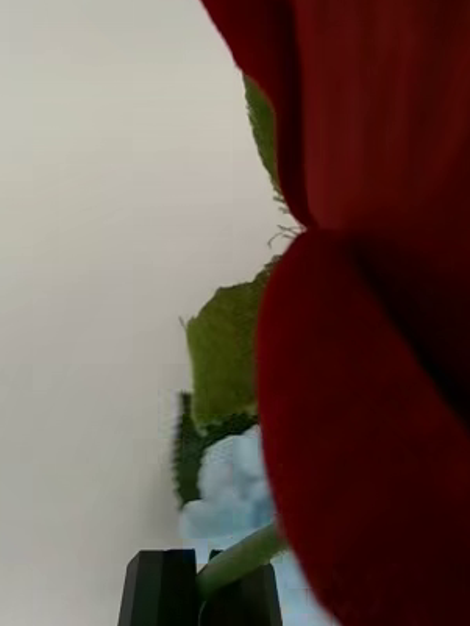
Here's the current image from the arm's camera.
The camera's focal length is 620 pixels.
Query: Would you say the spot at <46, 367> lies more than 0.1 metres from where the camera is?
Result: yes
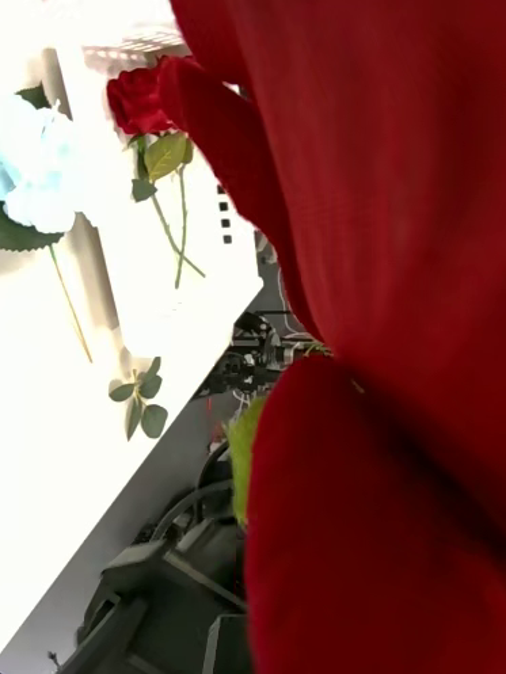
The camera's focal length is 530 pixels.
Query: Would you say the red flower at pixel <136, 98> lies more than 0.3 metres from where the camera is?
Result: yes
